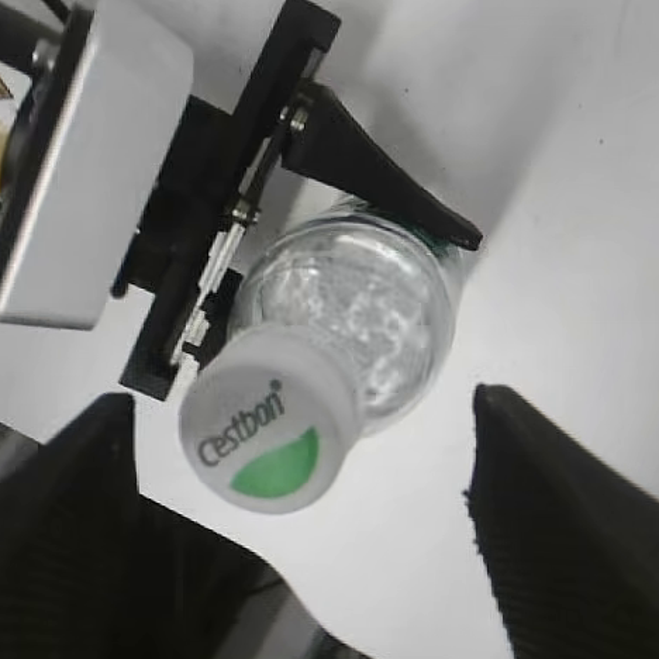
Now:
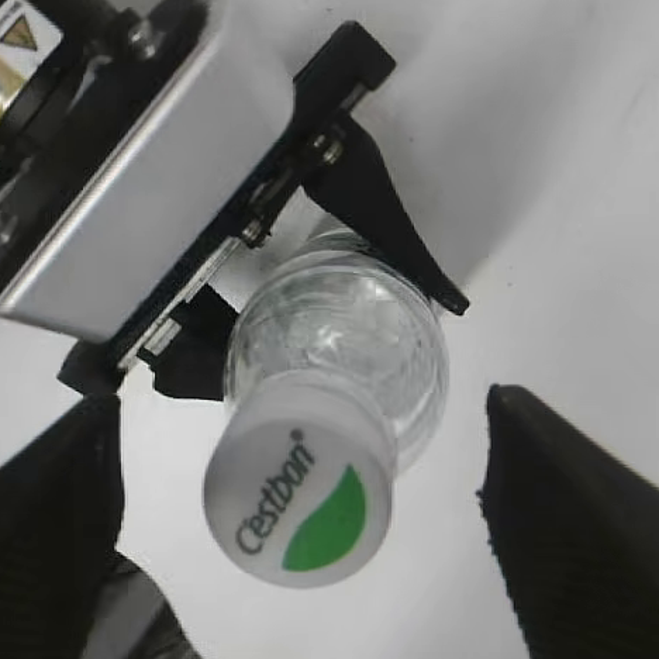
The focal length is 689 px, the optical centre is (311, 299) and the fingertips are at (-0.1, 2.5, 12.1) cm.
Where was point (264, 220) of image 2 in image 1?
[251, 199]
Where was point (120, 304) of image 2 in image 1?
[91, 289]
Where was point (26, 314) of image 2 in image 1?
[16, 315]
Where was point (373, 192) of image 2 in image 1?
[343, 146]
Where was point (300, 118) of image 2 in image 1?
[264, 97]
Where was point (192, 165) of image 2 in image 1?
[113, 151]
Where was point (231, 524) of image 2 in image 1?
[197, 439]
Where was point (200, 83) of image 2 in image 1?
[91, 79]
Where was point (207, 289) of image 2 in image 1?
[232, 276]
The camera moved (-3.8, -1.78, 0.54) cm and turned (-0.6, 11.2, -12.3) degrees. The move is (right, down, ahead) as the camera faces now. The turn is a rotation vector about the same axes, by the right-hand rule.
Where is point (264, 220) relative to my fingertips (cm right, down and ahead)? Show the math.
Same point in image 1: (251, 199)
Lens distortion: small
Without the rotation = (251, 199) rotated by (0.6, -11.2, 12.3) degrees = (137, 162)
Parallax in x = 137 − 264 = -127 px
Pixels from centre = 137 − 311 = -174 px
Depth = (focal length × move right − pixels from centre × move ahead) / parallax = (689 × (-3.8) − (-174) × 0.54) / (-127) = (-2618.2 − (-93.96)) / (-127) = -2524.24 / (-127) = 19.9 cm
Right of the camera = (x − centre x) × depth / focal length = (264 − 311) × 19.9 / 689 = -1.4 cm
Down from the camera = (y − centre y) × depth / focal length = (220 − 299) × 19.9 / 689 = -2.3 cm
From the fingertips = (right, down, depth) − fingertips = (-1.4, -2.3, 19.9) − (-0.1, 2.5, 12.1) = (-1.3, -4.8, 7.8) cm
Would closing now pinch that exact spot? no
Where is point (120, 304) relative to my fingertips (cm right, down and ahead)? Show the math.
Same point in image 1: (91, 289)
Lens distortion: small
Without the rotation = (91, 289) rotated by (0.6, -11.2, 12.3) degrees = (-60, 215)
Parallax in x = -60 − 120 = -180 px
Pixels from centre = -60 − 311 = -371 px
Depth = (focal length × move right − pixels from centre × move ahead) / parallax = (689 × (-3.8) − (-371) × 0.54) / (-180) = (-2618.2 − (-200.34)) / (-180) = -2417.86 / (-180) = 13.4 cm
Right of the camera = (x − centre x) × depth / focal length = (120 − 311) × 13.4 / 689 = -3.7 cm
Down from the camera = (y − centre y) × depth / focal length = (304 − 299) × 13.4 / 689 = 0.1 cm
From the fingertips = (right, down, depth) − fingertips = (-3.7, 0.1, 13.4) − (-0.1, 2.5, 12.1) = (-3.6, -2.4, 1.3) cm
Would closing now pinch that exact spot? no
